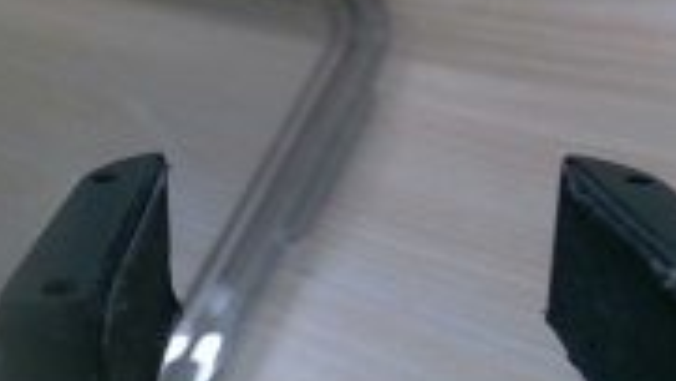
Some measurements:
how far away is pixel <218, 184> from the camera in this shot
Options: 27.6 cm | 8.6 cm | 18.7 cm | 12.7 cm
18.7 cm
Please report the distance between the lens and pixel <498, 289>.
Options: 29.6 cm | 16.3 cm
16.3 cm
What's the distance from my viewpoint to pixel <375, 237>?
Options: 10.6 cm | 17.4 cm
17.4 cm
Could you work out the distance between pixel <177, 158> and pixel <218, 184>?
1.4 cm.
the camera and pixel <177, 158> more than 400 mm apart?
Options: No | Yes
No
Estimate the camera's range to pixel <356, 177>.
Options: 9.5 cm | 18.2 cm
18.2 cm
